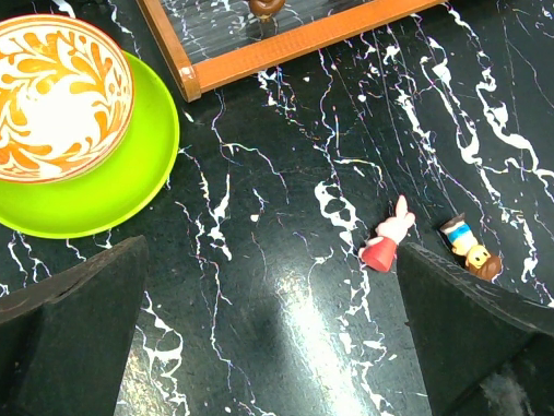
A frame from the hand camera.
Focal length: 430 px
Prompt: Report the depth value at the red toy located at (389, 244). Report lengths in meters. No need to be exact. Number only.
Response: 0.31

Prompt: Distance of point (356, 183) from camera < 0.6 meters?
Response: Yes

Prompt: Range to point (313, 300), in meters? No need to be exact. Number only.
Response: 0.31

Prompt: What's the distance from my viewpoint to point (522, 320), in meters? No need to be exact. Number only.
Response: 0.08

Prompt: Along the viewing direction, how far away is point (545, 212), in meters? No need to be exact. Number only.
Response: 0.35

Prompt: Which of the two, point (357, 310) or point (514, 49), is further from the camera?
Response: point (514, 49)

